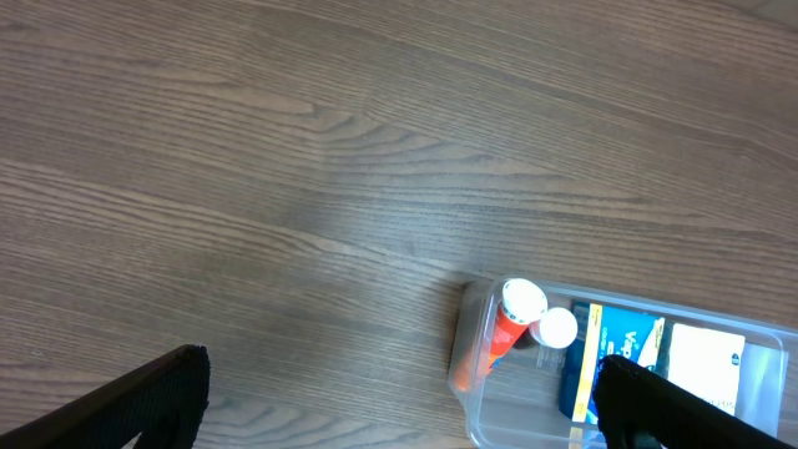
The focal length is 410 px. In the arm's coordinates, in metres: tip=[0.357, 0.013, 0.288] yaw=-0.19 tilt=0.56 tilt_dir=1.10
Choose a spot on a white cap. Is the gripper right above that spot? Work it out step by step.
White cap: pixel (552, 331)
Going straight down, the gripper lands at: (345, 285)
Error right in the picture ≈ 0.146 m
Error up in the picture ≈ -0.026 m
Picture right, in the arm's axes = (cos(yaw), sin(yaw)) = (cos(-0.19), sin(-0.19)) = (0.982, -0.189)
Picture up, in the arm's axes = (-sin(yaw), cos(yaw)) = (0.189, 0.982)
Move = error right * picture right + error up * picture up = 0.146 * (0.982, -0.189) + (-0.026) * (0.189, 0.982) = (0.138, -0.053) m
Target = tip + move = (0.357, 0.013) + (0.138, -0.053) = (0.495, -0.040) m
Length of the move = sqrt(0.138^2 + (-0.053)^2) = 0.148 m
Lined up (within 0.02 m)? 0.148 >= 0.02, so no
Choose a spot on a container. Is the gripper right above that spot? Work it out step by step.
Container: pixel (514, 417)
Going straight down, the gripper lands at: (345, 285)
Error right in the picture ≈ 0.170 m
Error up in the picture ≈ -0.131 m
Picture right, in the arm's axes = (cos(yaw), sin(yaw)) = (cos(-0.19), sin(-0.19)) = (0.982, -0.189)
Picture up, in the arm's axes = (-sin(yaw), cos(yaw)) = (0.189, 0.982)
Move = error right * picture right + error up * picture up = 0.170 * (0.982, -0.189) + (-0.131) * (0.189, 0.982) = (0.142, -0.161) m
Target = tip + move = (0.357, 0.013) + (0.142, -0.161) = (0.499, -0.148) m
Length of the move = sqrt(0.142^2 + (-0.161)^2) = 0.215 m
Lined up (within 0.02 m)? 0.215 >= 0.02, so no
